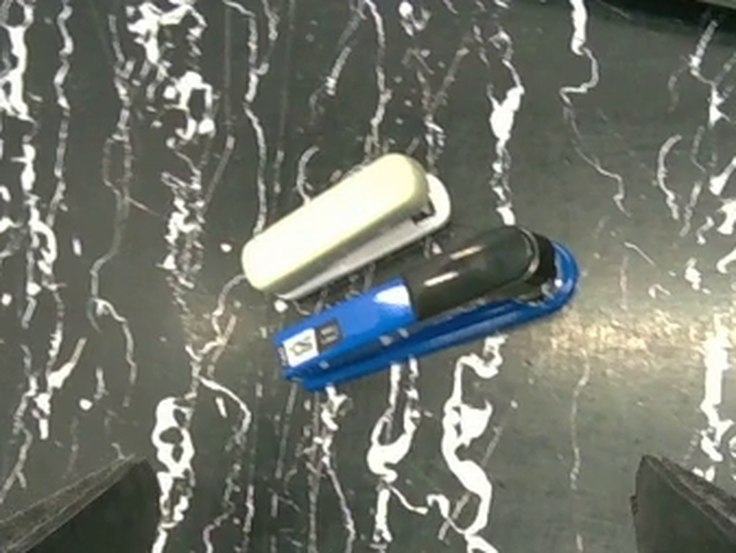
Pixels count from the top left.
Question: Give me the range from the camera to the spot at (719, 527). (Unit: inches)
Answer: About 4.2 inches.

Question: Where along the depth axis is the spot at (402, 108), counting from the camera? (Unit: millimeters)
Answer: Estimated at 468 millimeters.

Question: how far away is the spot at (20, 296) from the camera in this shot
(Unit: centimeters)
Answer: About 53.6 centimeters.

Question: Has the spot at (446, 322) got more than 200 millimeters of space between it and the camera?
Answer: yes

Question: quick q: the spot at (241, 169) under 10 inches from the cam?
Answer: no

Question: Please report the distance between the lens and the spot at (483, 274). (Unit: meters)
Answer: 0.372 meters from the camera.

